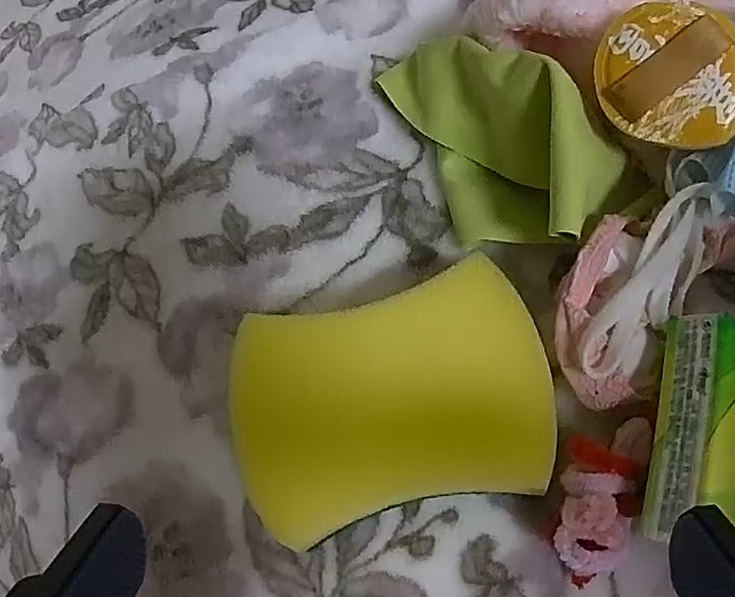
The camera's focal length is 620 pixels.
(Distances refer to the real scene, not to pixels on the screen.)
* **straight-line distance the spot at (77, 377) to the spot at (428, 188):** 7 inches.
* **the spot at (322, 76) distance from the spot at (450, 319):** 6 inches.
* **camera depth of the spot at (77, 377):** 10 inches.
